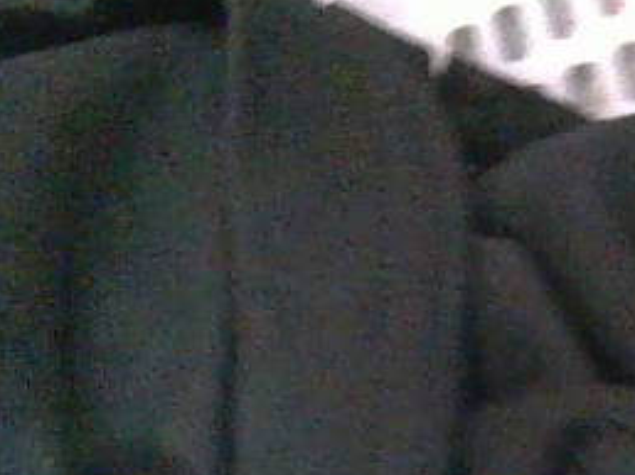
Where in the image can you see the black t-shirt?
[513,424]

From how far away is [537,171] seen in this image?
14.3cm

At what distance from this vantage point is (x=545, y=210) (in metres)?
0.14

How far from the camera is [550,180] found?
0.461 ft

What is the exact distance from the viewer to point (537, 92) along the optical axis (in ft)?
0.56

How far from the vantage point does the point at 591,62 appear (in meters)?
0.17
